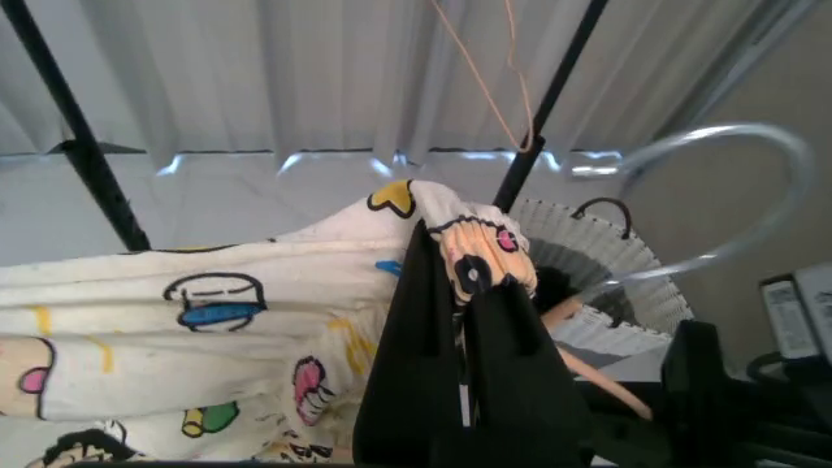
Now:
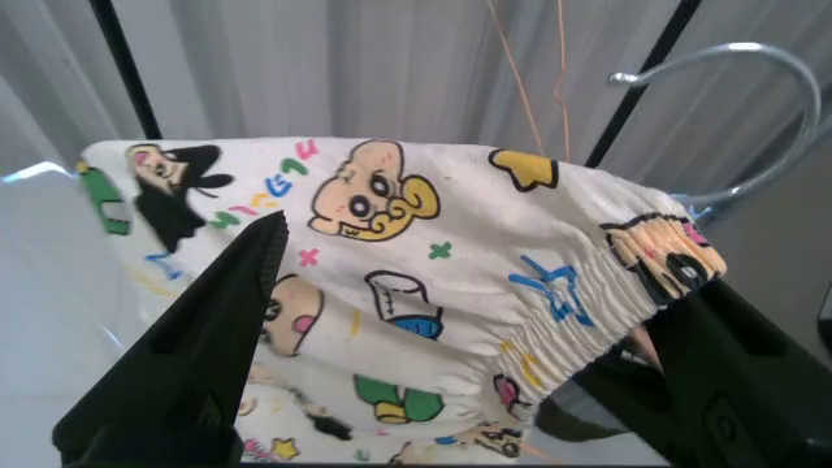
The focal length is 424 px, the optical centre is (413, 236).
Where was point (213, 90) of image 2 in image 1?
[135, 78]
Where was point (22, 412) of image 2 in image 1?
out of view
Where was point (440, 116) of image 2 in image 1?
[381, 87]
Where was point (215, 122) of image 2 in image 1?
[142, 114]
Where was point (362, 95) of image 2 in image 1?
[298, 72]
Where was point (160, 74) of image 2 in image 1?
[70, 65]
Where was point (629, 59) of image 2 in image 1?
[559, 16]
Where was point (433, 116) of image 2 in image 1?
[374, 87]
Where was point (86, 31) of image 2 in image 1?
out of view
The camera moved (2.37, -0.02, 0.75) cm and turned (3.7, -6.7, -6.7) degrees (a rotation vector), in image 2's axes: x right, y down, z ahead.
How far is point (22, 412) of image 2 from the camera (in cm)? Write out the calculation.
Same point in image 1: out of view, so can't triangulate
Depth by eye ≈ 101.7 cm
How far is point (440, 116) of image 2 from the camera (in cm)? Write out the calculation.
Same point in image 1: (381, 87)
Lens distortion: small
Corrected for the turn = (381, 87) rotated by (-3.7, 6.7, 6.7) degrees = (446, 117)
Parallax in x = 446 - 440 = 6 px, too small to triangulate
Depth by eye ≈ 151.6 cm
